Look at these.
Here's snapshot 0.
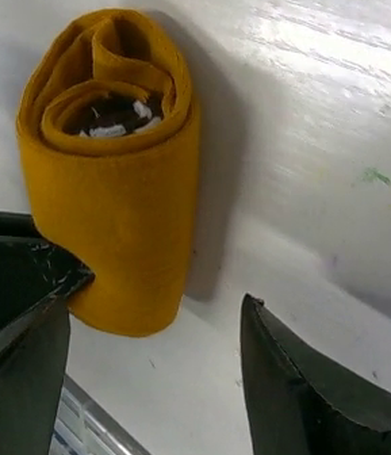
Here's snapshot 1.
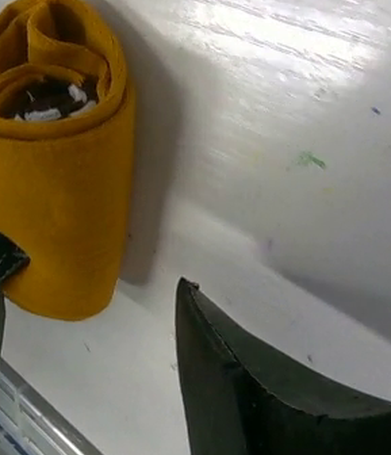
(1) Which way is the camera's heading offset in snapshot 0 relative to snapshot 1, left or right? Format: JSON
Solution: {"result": "left"}
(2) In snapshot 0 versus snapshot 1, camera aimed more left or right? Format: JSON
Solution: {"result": "left"}
